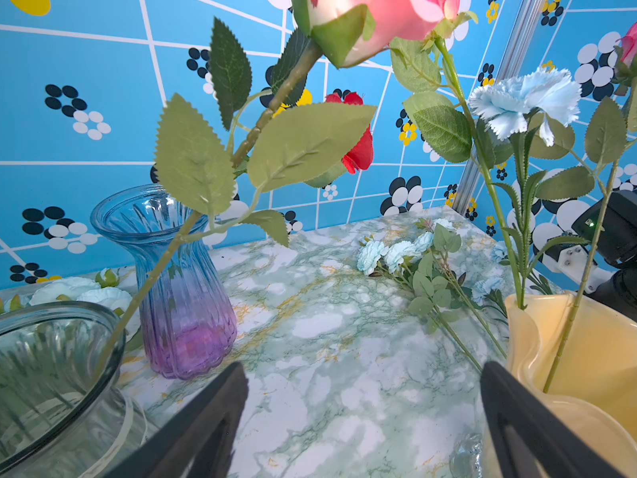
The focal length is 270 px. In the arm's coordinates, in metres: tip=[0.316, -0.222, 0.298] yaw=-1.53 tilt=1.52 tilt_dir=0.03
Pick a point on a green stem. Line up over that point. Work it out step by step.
Green stem: pixel (310, 55)
Going straight down, the gripper lands: below the image
Gap right in the image ~ -0.037 m
Gap up in the image ~ 0.086 m
Image right, in the arm's axes = (cos(yaw), sin(yaw)) = (cos(-1.53), sin(-1.53)) = (0.041, -0.999)
Image up, in the arm's axes = (-sin(yaw), cos(yaw)) = (0.999, 0.041)
Move = gap right * image right + gap up * image up = -0.037 * (0.041, -0.999) + 0.086 * (0.999, 0.041) = (0.084, 0.040) m
Goal = tip + move = (0.316, -0.222) + (0.084, 0.040) = (0.400, -0.182) m
Length of the move = sqrt(0.084**2 + 0.040**2) = 0.093 m
Lined up to begin with (within 0.02 m)? 0.093 >= 0.02, so no
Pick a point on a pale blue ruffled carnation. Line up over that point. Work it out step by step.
Pale blue ruffled carnation: pixel (546, 90)
Going straight down, the gripper lands: below the image
Gap right in the image ~ 0.110 m
Gap up in the image ~ 0.133 m
Image right, in the arm's axes = (cos(yaw), sin(yaw)) = (cos(-1.53), sin(-1.53)) = (0.041, -0.999)
Image up, in the arm's axes = (-sin(yaw), cos(yaw)) = (0.999, 0.041)
Move = gap right * image right + gap up * image up = 0.110 * (0.041, -0.999) + 0.133 * (0.999, 0.041) = (0.137, -0.104) m
Goal = tip + move = (0.316, -0.222) + (0.137, -0.104) = (0.453, -0.326) m
Length of the move = sqrt(0.137**2 + (-0.104)**2) = 0.172 m
Lined up to begin with (within 0.02 m)? 0.172 >= 0.02, so no
